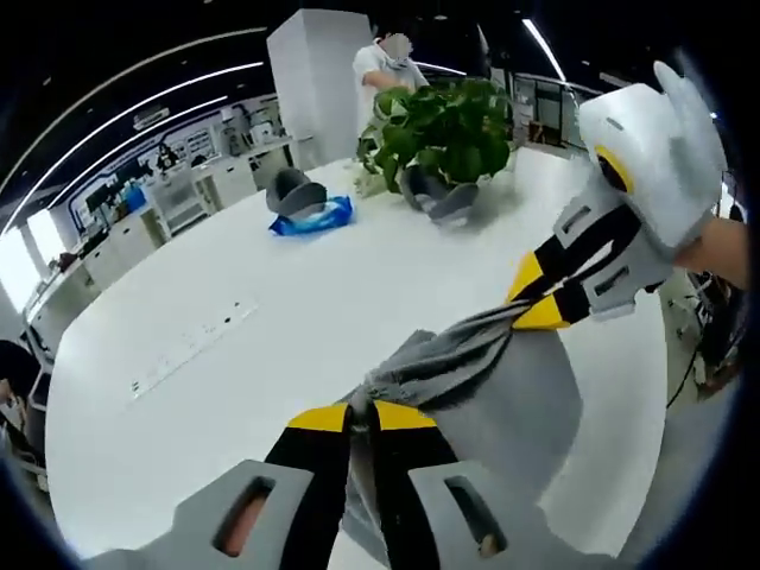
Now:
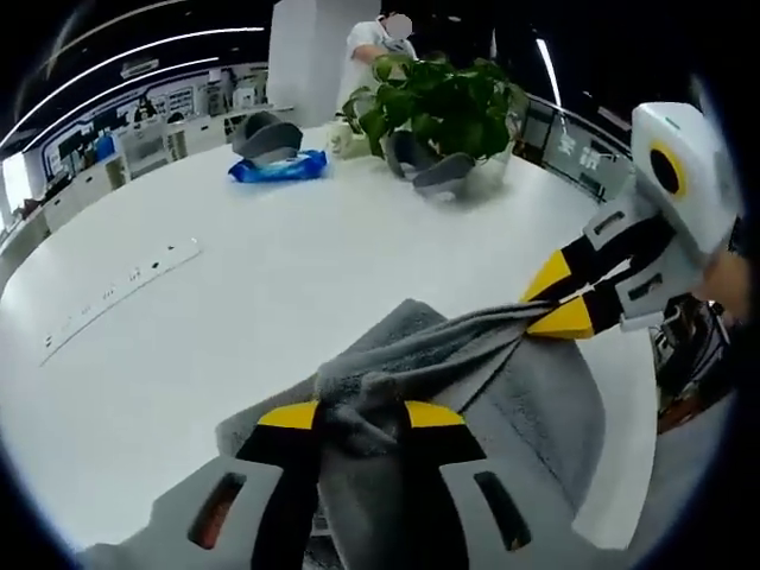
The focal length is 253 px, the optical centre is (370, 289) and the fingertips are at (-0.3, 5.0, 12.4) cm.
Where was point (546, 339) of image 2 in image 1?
[532, 330]
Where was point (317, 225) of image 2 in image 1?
[353, 271]
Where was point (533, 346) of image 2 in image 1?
[521, 338]
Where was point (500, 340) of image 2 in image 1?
[483, 341]
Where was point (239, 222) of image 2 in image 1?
[289, 277]
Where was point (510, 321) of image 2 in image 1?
[492, 323]
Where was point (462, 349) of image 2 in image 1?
[453, 354]
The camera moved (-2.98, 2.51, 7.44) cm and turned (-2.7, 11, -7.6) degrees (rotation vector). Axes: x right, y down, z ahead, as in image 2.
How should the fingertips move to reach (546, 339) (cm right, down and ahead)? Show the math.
In image 1: (532, 330)
Lens distortion: too large to triangulate
Estimated depth ~ 14.0 cm
Right of the camera ~ 12.1 cm
Down from the camera ~ 3.4 cm
Offset = (right, down, depth) - fingertips = (12.1, 3.4, 14.0) - (-0.3, 5.0, 12.4) = (12.4, -1.6, 1.6) cm
Between the fingers? no
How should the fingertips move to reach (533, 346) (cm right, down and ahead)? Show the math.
In image 1: (521, 338)
Lens distortion: too large to triangulate
Estimated depth ~ 13.8 cm
Right of the camera ~ 10.7 cm
Down from the camera ~ 3.7 cm
Offset = (right, down, depth) - fingertips = (10.7, 3.7, 13.8) - (-0.3, 5.0, 12.4) = (11.0, -1.3, 1.4) cm
Between the fingers? no
